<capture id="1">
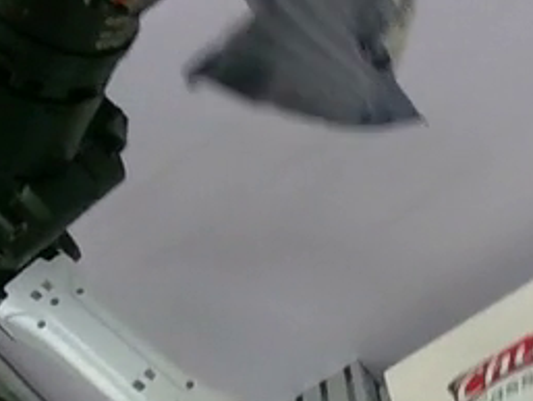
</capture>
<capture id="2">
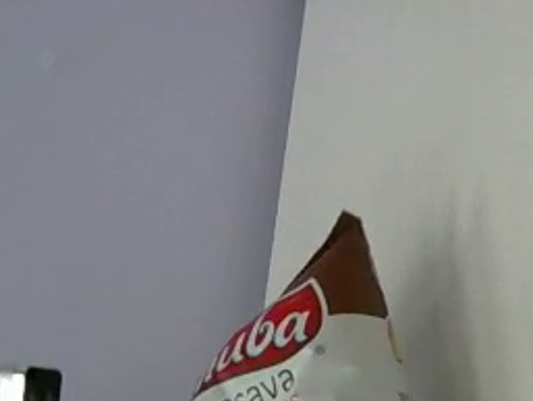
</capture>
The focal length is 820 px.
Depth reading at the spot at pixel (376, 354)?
About 464 millimetres.
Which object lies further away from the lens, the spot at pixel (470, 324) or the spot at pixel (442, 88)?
That would be the spot at pixel (442, 88).
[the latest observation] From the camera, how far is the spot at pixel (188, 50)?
Looks like 1006 millimetres.
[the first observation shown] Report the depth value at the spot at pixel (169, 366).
Its depth is about 520 millimetres.
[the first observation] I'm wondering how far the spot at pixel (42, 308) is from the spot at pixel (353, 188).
Somewhere around 333 millimetres.
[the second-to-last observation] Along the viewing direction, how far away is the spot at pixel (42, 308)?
538 millimetres or so.
